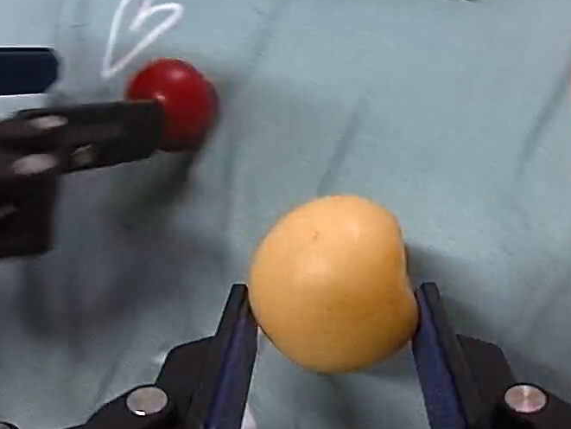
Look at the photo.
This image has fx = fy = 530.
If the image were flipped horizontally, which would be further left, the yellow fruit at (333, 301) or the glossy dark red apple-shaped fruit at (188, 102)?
The yellow fruit
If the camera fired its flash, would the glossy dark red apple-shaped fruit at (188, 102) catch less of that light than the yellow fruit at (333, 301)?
Yes
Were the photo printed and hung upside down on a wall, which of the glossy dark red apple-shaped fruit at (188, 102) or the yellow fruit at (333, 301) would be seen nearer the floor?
The glossy dark red apple-shaped fruit
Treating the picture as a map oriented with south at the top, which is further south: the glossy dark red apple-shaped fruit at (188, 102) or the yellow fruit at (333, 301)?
The glossy dark red apple-shaped fruit
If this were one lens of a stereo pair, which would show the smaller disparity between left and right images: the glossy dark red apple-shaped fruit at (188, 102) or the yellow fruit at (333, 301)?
The glossy dark red apple-shaped fruit
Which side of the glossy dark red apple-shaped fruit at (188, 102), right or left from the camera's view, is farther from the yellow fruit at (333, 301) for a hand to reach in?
Left
